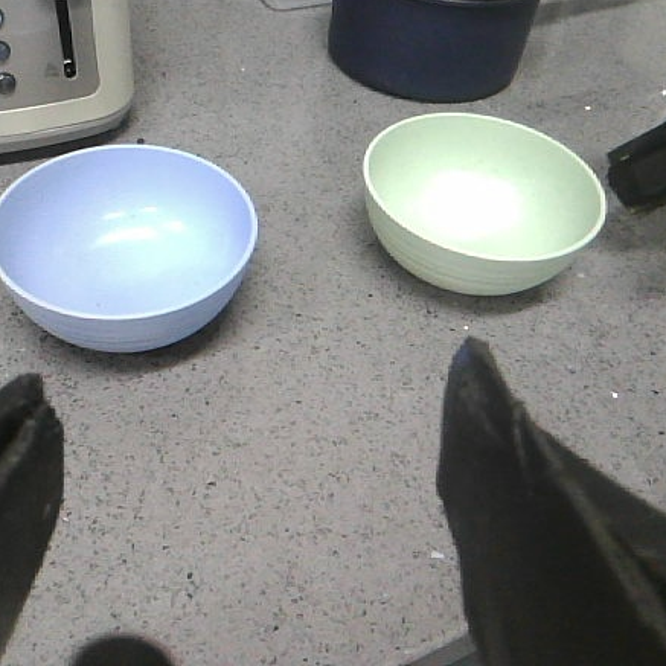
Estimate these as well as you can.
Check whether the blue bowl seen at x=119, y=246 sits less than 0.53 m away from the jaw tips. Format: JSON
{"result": true}
